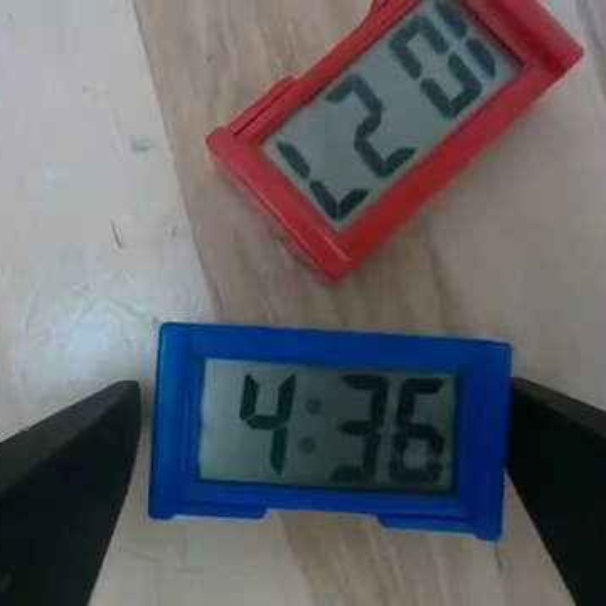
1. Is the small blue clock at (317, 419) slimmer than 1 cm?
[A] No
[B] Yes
A
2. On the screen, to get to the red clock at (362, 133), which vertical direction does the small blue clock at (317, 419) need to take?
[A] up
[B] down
A
